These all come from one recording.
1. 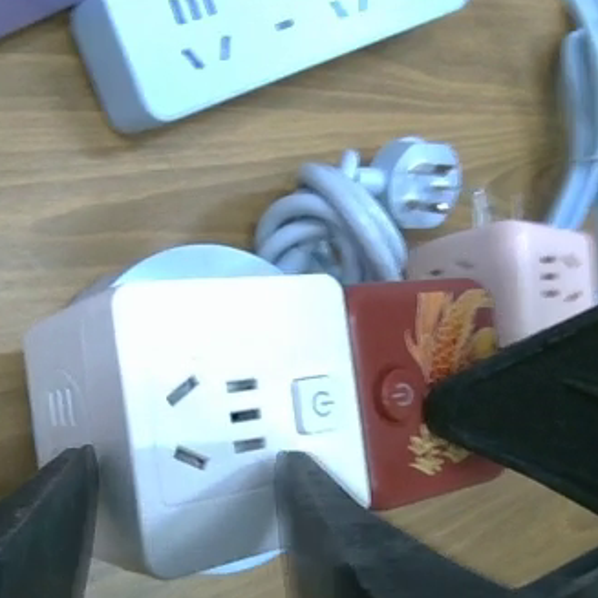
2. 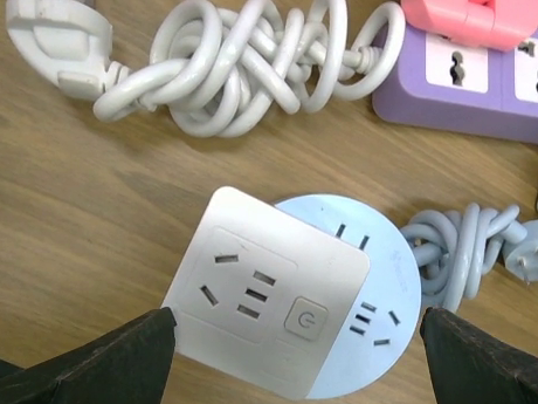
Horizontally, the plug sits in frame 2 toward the left.
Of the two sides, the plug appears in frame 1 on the left.
